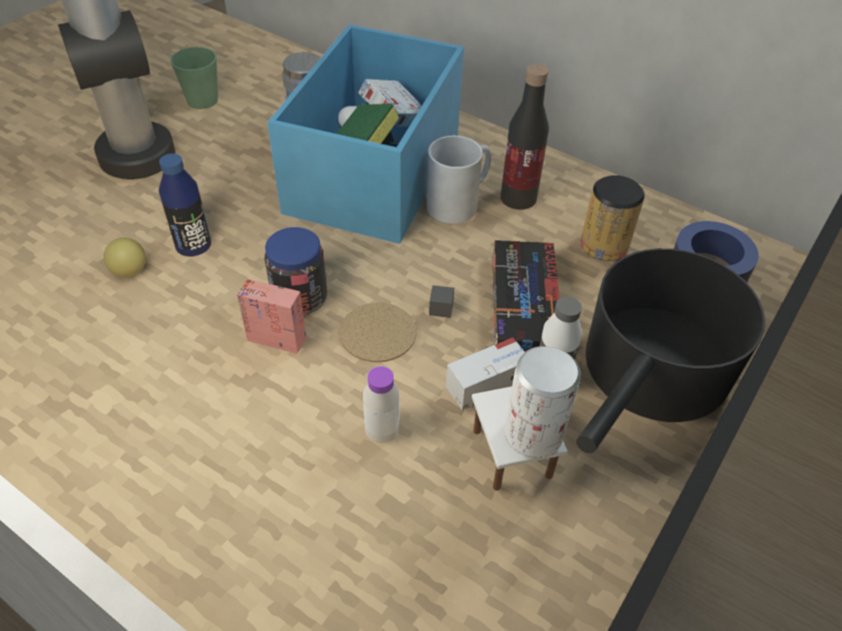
Nearer to camera: the ball @ (124,257), or the spot at pixel (833,265)?

Pretty sure it's the ball @ (124,257).

Estimate depth: the cup @ (198,80). Measure in centimeters. Round it.

That's 136 cm.

What depth does the camera see the can @ (611,217) at? Measure in centimeters. Round it.

Somewhere near 110 cm.

If I drew a straight line from the cup @ (198,80) to the ball @ (124,257), how long would it be? Measure in centimeters. Round it.

Best guess: 43 cm.

how far is the box @ (483,372) from the can @ (611,217) in real life
Measure in centimeters. Round it.

About 32 cm.

is the spot at pixel (381,17) nearer to camera compared to the box @ (483,372)

no

how far away is the spot at pixel (298,293) from the camera in this shot
Measure in centimeters. Round it.

Depth: 98 cm.

depth of the spot at pixel (280,152)
Measure in centimeters. Round it.

113 cm or so.

